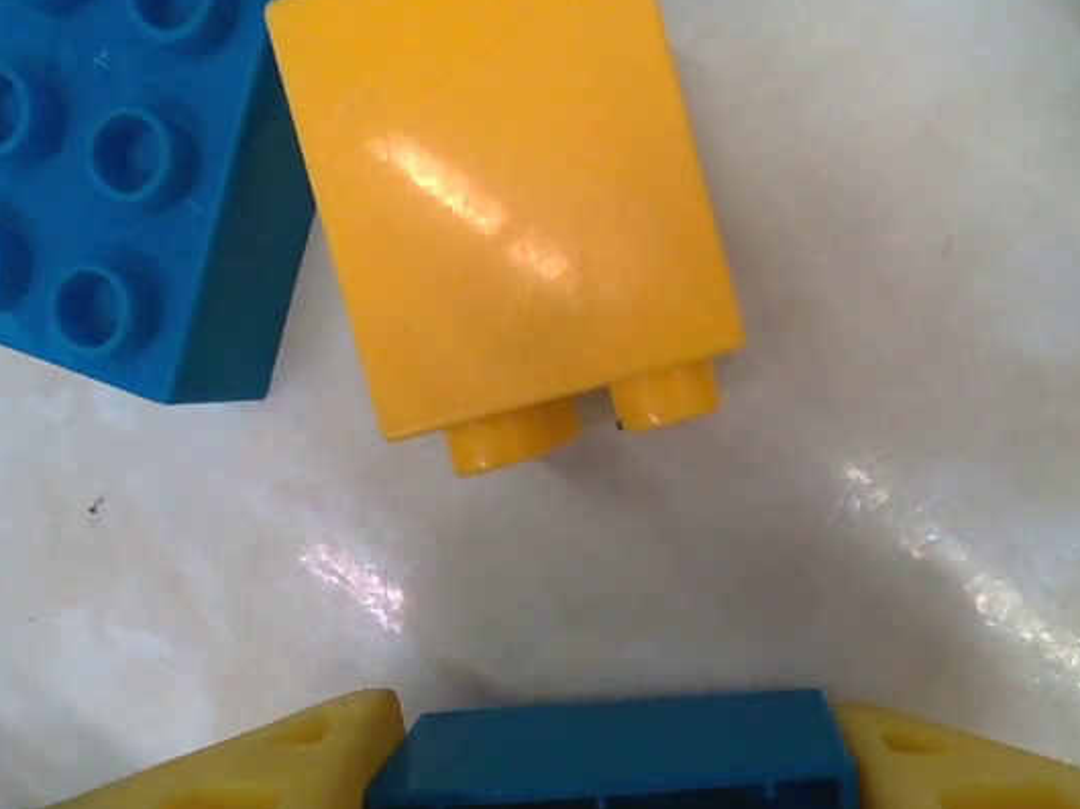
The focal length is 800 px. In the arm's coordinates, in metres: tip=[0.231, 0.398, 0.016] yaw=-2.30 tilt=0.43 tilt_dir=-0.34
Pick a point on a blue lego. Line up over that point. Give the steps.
Blue lego: at (710, 805)
Where the gripper would land: (604, 741)
Gap right in the image ≈ 0.012 m
Gap up in the image ≈ -0.001 m
Image right, in the arm's axes = (cos(yaw), sin(yaw)) = (cos(-2.30), sin(-2.30)) = (-0.666, -0.746)
Image up, in the arm's axes = (-sin(yaw), cos(yaw)) = (0.746, -0.666)
Move = gap right * image right + gap up * image up = 0.012 * (-0.666, -0.746) + (-0.001) * (0.746, -0.666) = (-0.009, -0.008) m
New position = tip + move = (0.231, 0.398) + (-0.009, -0.008) = (0.222, 0.390) m
Distance to move = sqrt((-0.009)^2 + (-0.008)^2) = 0.012 m
Lined up to begin with (within 0.02 m)? 0.012 < 0.02, so yes
